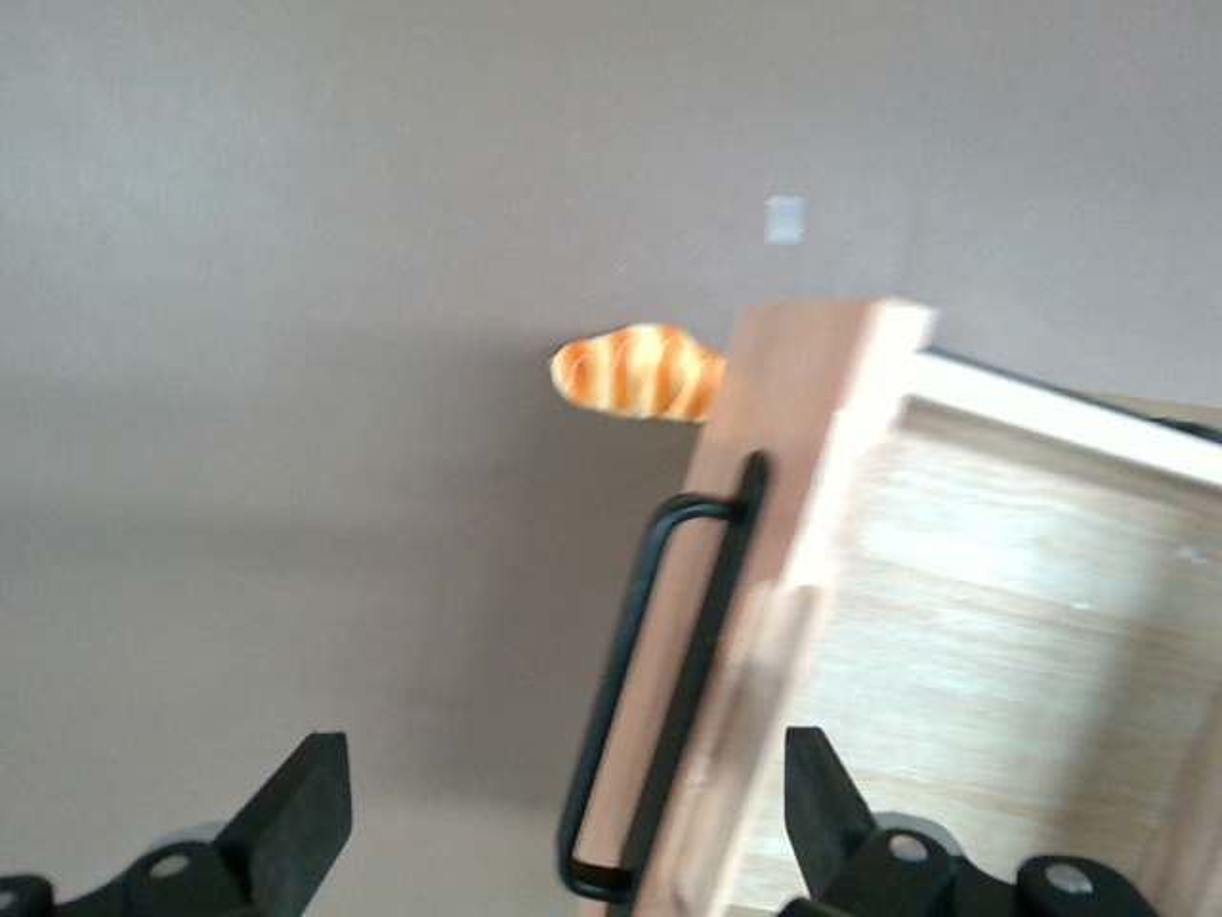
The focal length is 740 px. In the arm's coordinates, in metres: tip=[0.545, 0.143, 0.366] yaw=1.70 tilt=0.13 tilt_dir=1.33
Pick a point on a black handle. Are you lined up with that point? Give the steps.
Black handle: at (604, 883)
Going straight down, the gripper lands at: (533, 437)
Offset right in the picture ≈ 0.017 m
Offset up in the picture ≈ -0.131 m
Picture right, in the arm's axes = (cos(yaw), sin(yaw)) = (cos(1.70), sin(1.70)) = (-0.129, 0.992)
Picture up, in the arm's axes = (-sin(yaw), cos(yaw)) = (-0.992, -0.129)
Move = offset right × picture right + offset up × picture up = 0.017 × (-0.129, 0.992) + (-0.131) × (-0.992, -0.129) = (0.128, 0.034) m
New position = tip + move = (0.545, 0.143) + (0.128, 0.034) = (0.673, 0.177) m
Distance to move = √(0.128² + 0.034²) = 0.132 m
Lined up (within 0.02 m)? 0.132 ≥ 0.02, so no
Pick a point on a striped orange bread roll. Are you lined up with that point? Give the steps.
Striped orange bread roll: at (638, 371)
Going straight down, the gripper lands at: (533, 437)
Offset right in the picture ≈ 0.068 m
Offset up in the picture ≈ 0.046 m
Picture right, in the arm's axes = (cos(yaw), sin(yaw)) = (cos(1.70), sin(1.70)) = (-0.129, 0.992)
Picture up, in the arm's axes = (-sin(yaw), cos(yaw)) = (-0.992, -0.129)
Move = offset right × picture right + offset up × picture up = 0.068 × (-0.129, 0.992) + 0.046 × (-0.992, -0.129) = (-0.054, 0.062) m
New position = tip + move = (0.545, 0.143) + (-0.054, 0.062) = (0.491, 0.205) m
Distance to move = √((-0.054)² + 0.062²) = 0.082 m
Lined up (within 0.02 m)? 0.082 ≥ 0.02, so no
